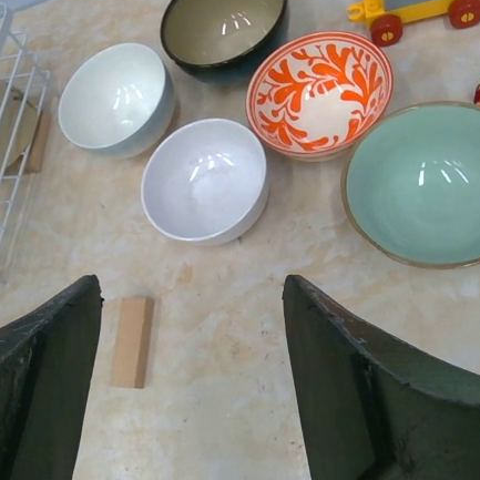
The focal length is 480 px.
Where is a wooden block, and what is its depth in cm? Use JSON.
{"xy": [133, 335], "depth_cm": 40.5}
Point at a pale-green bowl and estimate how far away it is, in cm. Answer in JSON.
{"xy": [443, 183], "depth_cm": 34.8}
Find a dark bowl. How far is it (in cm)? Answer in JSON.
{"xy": [225, 20], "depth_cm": 47.7}
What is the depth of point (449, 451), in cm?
5.4
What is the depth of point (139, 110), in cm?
49.3
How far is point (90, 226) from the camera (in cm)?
48.7
